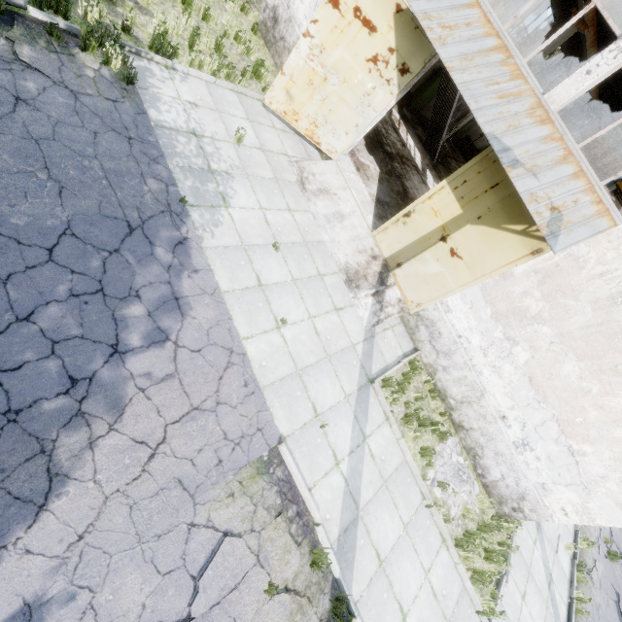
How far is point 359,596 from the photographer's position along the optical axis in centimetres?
545

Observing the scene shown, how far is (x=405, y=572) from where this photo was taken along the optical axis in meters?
6.27

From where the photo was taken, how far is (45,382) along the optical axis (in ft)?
12.9

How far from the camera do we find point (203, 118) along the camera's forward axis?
771 centimetres

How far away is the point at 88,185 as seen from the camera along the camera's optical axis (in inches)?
207

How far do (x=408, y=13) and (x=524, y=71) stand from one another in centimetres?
293

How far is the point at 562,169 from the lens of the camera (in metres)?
6.24

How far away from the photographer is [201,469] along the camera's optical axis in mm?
4660

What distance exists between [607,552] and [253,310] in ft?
59.4

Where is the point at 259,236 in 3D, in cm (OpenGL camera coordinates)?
(-121, 176, -736)

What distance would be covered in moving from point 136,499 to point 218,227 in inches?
196

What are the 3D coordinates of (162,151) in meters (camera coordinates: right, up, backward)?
(-3.11, 3.35, -6.52)

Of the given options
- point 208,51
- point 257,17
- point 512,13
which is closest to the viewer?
point 208,51

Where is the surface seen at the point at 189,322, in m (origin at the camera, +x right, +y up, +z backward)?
(-2.13, -0.20, -5.43)

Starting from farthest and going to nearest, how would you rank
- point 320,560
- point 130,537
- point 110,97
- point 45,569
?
point 110,97
point 320,560
point 130,537
point 45,569

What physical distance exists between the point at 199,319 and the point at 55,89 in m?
4.82

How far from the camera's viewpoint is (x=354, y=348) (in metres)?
7.94

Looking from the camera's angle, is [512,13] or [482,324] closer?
[482,324]

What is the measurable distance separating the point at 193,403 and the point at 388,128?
1575cm

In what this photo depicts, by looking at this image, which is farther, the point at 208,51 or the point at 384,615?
the point at 208,51

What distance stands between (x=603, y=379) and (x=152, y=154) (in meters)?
10.8

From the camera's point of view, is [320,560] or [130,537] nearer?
[130,537]

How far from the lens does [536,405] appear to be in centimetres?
784
